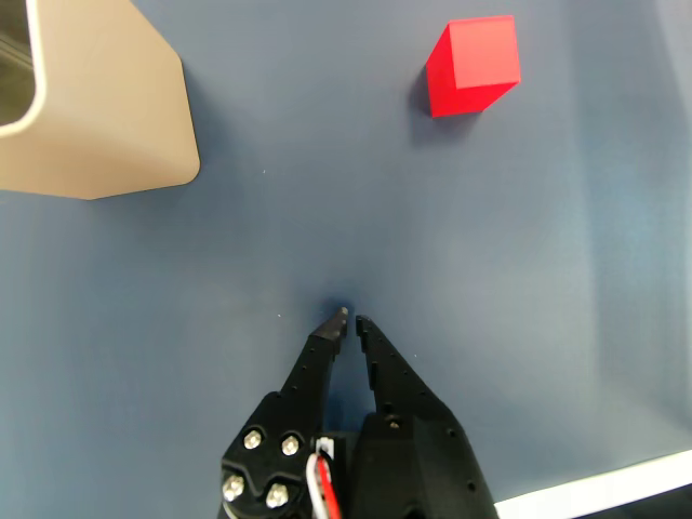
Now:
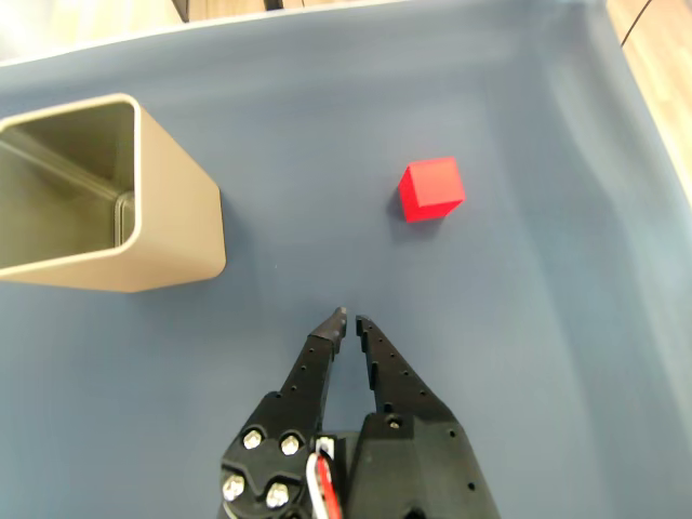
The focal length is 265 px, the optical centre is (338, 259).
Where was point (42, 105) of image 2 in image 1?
out of view
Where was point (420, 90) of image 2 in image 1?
out of view
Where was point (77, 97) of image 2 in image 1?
out of view
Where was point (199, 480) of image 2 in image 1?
[192, 344]
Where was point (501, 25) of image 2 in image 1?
out of view
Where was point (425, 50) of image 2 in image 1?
out of view
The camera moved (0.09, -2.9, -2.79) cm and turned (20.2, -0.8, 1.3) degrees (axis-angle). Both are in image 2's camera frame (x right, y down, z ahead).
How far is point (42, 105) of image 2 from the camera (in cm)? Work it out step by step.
Match in image 1: out of view, so can't triangulate
Depth by eye ~ 19.4 cm
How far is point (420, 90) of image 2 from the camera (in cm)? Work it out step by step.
Match in image 1: out of view, so can't triangulate
Depth by eye ~ 19.6 cm
